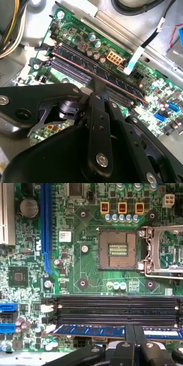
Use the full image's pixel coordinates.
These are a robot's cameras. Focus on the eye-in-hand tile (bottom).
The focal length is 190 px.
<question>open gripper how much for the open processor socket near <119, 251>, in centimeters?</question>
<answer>4.0</answer>
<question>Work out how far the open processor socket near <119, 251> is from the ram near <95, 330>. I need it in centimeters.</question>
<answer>8.8</answer>
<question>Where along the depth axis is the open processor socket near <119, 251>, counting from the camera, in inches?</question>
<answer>8.3</answer>
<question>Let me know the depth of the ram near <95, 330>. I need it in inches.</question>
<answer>7.8</answer>
